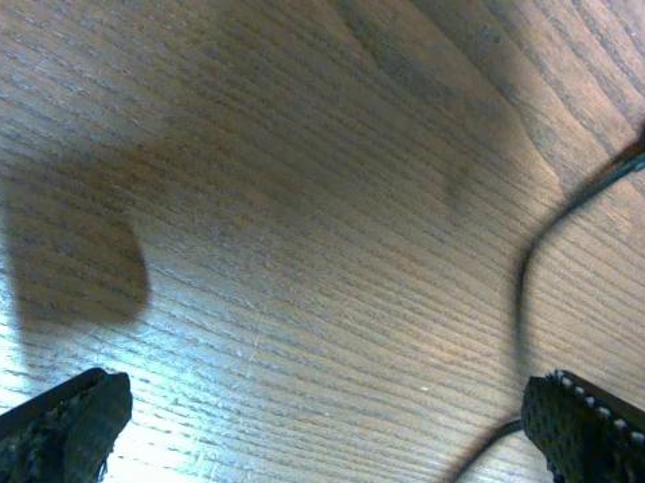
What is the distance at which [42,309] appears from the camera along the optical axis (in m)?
0.106

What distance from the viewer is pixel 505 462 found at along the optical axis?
0.175 m

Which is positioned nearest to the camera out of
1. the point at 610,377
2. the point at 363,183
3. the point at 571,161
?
the point at 363,183

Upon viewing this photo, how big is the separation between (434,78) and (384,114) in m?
0.019

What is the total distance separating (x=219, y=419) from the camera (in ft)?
0.419

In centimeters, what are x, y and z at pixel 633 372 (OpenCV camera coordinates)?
(14.0, 5.9, 19.1)

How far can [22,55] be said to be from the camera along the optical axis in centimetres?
9.4

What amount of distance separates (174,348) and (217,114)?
6.3 cm

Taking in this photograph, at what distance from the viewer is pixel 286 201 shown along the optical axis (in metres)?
0.121

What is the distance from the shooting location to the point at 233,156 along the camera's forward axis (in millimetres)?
113

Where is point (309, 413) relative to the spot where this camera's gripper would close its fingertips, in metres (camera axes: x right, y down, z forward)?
(-0.005, 0.021, 0.043)

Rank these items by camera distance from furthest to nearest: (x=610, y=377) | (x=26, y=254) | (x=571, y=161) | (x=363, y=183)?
(x=610, y=377)
(x=571, y=161)
(x=363, y=183)
(x=26, y=254)

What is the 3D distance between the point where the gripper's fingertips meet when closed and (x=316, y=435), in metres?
0.054

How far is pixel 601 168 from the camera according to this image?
0.158m

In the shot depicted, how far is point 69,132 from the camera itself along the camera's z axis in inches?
3.93

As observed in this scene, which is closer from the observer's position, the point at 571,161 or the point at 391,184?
the point at 391,184

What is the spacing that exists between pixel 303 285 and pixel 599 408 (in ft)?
0.254

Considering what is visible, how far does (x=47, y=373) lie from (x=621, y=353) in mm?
213

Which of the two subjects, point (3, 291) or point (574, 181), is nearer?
point (3, 291)

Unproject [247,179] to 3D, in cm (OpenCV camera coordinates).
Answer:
(-2.0, -1.7, 11.6)

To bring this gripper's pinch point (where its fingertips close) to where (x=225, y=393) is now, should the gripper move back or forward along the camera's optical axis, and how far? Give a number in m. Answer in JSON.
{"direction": "forward", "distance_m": 0.032}

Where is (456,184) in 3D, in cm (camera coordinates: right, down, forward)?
(4.3, -1.8, 13.8)

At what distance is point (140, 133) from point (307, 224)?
0.159 ft

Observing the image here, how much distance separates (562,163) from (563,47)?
0.125 ft

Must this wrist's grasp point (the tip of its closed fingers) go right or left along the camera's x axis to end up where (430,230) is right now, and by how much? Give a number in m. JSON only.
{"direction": "right", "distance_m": 0.034}

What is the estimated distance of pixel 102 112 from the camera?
101 millimetres

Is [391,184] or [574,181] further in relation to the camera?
[574,181]
